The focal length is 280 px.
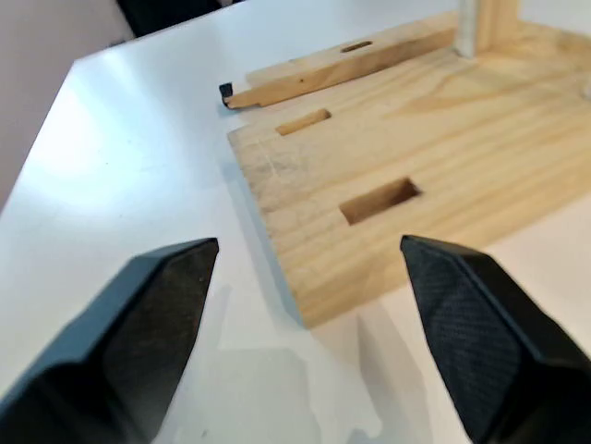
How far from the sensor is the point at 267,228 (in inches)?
4.70

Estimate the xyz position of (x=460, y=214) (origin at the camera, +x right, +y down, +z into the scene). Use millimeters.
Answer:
(64, -9, 111)

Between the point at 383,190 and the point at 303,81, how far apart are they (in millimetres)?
169

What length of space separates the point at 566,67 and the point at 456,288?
19.1 cm

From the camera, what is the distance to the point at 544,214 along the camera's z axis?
127 mm

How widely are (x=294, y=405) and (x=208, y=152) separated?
19.0 centimetres

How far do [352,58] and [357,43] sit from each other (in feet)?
0.10

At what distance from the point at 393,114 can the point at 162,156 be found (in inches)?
7.06

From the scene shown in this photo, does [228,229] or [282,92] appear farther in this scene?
[282,92]

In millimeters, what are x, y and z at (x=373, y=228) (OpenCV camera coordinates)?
(30, -3, 112)

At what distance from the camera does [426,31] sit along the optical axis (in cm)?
24.4

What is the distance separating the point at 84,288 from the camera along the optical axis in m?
0.15

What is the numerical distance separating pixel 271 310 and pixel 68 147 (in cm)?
28.3

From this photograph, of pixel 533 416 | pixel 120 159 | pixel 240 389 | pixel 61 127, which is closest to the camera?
pixel 533 416

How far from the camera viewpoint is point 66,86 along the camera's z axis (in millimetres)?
415

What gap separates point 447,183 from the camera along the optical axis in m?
0.12

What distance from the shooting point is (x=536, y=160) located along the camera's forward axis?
4.71 inches

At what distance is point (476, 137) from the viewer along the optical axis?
0.444 ft

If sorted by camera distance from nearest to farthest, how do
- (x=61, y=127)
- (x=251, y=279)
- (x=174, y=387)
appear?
(x=174, y=387) < (x=251, y=279) < (x=61, y=127)

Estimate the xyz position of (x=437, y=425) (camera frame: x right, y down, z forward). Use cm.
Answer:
(4.3, 5.9, 8.7)

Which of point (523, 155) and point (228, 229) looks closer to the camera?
point (523, 155)

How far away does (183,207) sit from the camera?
0.18 metres

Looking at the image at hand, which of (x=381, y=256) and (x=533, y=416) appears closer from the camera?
(x=533, y=416)
